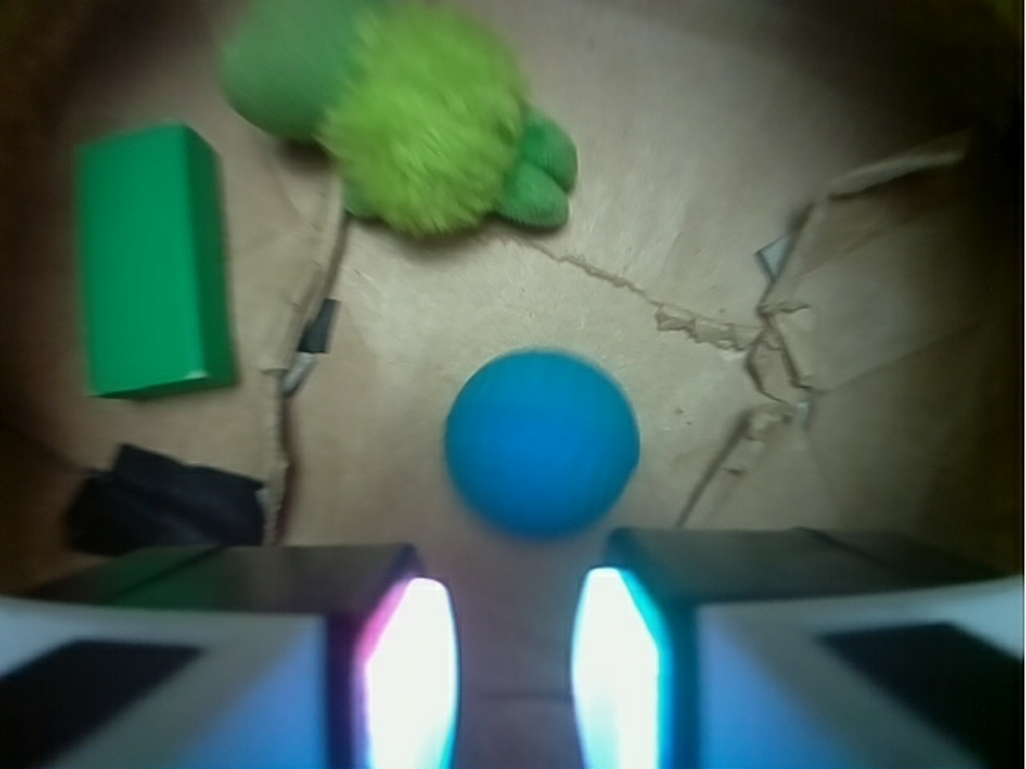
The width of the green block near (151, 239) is 3 centimetres.
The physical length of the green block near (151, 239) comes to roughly 6 centimetres.
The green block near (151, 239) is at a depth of 12 centimetres.
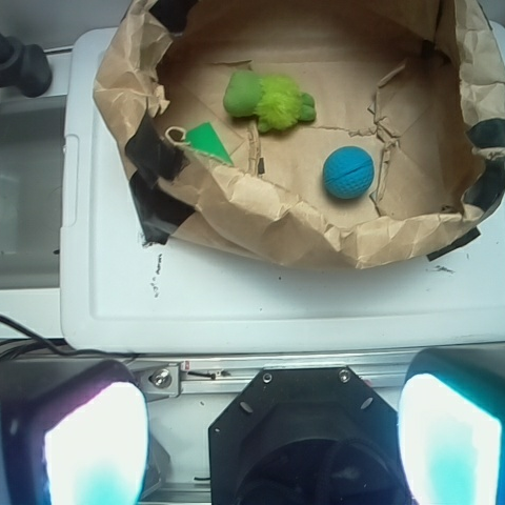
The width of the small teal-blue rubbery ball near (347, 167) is 4 centimetres.
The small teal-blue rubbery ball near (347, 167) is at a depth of 26 centimetres.
